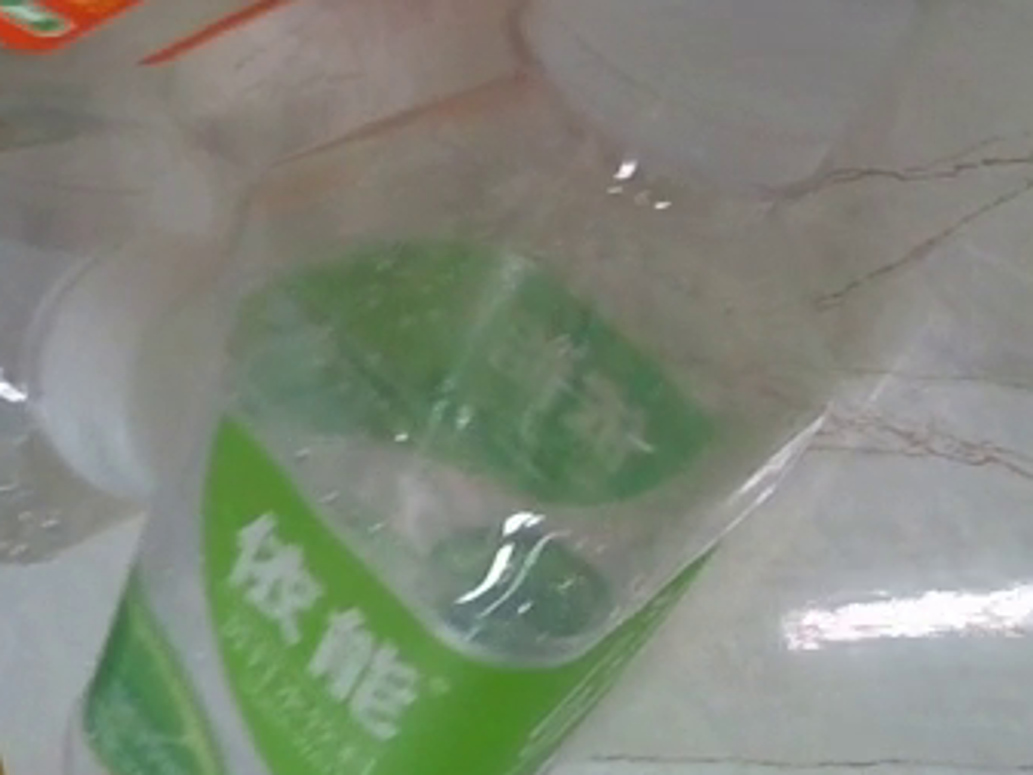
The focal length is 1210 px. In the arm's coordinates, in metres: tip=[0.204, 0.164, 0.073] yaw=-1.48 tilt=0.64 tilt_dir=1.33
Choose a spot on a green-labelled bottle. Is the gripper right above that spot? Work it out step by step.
Green-labelled bottle: pixel (436, 672)
Going straight down, the gripper lands at: (895, 454)
Gap right in the picture ≈ -0.026 m
Gap up in the picture ≈ -0.010 m
Picture right, in the arm's axes = (cos(yaw), sin(yaw)) = (cos(-1.48), sin(-1.48)) = (0.091, -0.996)
Picture up, in the arm's axes = (-sin(yaw), cos(yaw)) = (0.996, 0.091)
Move = gap right × picture right + gap up × picture up = -0.026 × (0.091, -0.996) + (-0.010) × (0.996, 0.091) = (-0.012, 0.025) m
Goal = tip + move = (0.204, 0.164) + (-0.012, 0.025) = (0.192, 0.189) m
Distance to move = √((-0.012)² + 0.025²) = 0.028 m
Lined up (within 0.02 m)? 0.028 ≥ 0.02, so no
